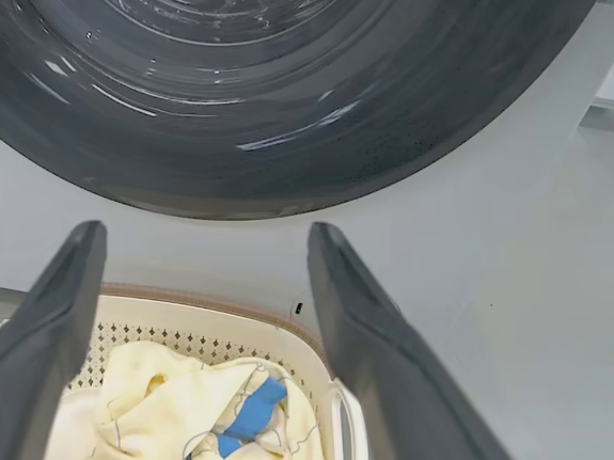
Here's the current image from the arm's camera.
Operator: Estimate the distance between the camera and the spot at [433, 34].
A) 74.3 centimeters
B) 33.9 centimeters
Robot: B
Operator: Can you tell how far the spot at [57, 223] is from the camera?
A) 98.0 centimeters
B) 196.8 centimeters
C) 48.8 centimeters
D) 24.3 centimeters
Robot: C
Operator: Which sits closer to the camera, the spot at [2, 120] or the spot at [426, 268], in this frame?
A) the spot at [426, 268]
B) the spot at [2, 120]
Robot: B
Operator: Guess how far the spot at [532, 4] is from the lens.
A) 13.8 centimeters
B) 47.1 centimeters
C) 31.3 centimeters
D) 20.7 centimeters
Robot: C
